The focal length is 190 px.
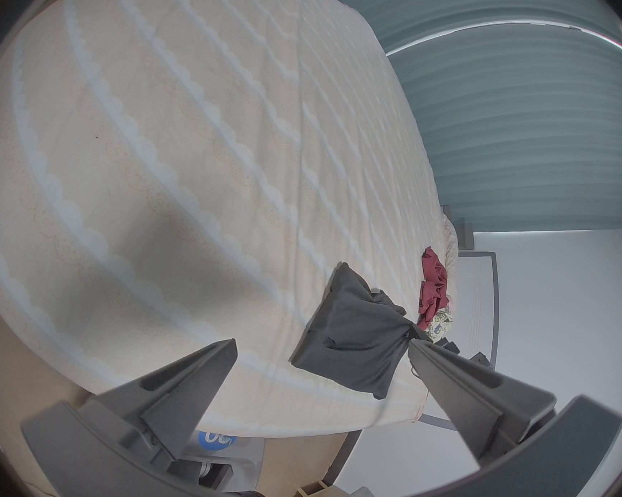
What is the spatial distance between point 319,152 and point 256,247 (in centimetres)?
17.6

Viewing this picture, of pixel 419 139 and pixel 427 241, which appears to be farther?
pixel 419 139

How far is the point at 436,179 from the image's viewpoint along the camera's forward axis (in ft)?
4.73

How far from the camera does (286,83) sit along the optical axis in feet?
0.71

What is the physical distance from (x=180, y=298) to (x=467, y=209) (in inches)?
86.15

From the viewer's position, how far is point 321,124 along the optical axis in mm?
271

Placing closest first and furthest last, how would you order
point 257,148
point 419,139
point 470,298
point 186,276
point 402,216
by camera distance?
point 186,276 < point 257,148 < point 402,216 < point 419,139 < point 470,298

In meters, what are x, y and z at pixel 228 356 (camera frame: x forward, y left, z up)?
(0.086, 0.044, -0.057)

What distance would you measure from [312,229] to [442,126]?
1.56 meters

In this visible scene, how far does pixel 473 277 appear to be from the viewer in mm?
1279

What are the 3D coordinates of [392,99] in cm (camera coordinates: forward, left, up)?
(60.8, -33.0, 62.2)

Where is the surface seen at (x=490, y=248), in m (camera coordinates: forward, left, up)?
(1.389, -1.784, 0.010)

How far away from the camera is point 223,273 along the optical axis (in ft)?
0.54

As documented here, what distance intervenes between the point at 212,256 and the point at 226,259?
0.01 meters

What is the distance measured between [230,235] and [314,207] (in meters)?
0.12

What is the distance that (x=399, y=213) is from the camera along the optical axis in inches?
19.96

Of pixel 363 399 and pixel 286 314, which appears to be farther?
pixel 363 399

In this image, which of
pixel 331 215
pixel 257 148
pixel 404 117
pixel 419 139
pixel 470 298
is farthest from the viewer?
pixel 470 298

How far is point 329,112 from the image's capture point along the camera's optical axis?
0.29 m

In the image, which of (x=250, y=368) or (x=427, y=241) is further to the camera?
(x=427, y=241)

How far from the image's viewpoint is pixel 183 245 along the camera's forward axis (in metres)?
0.14

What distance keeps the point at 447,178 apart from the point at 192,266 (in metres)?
1.91

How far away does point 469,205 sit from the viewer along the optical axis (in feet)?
4.71
